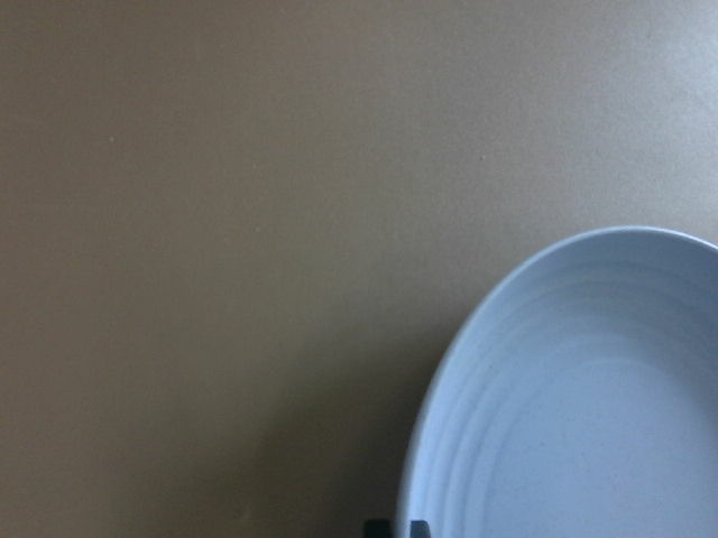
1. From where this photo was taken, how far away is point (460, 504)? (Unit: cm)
16.8 centimetres
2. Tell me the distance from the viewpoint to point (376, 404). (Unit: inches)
7.4 inches
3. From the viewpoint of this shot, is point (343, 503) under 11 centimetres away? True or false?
false
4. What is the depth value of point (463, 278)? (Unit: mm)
209 millimetres
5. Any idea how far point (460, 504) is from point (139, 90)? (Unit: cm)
17.7 centimetres
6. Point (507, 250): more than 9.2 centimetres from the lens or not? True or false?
true
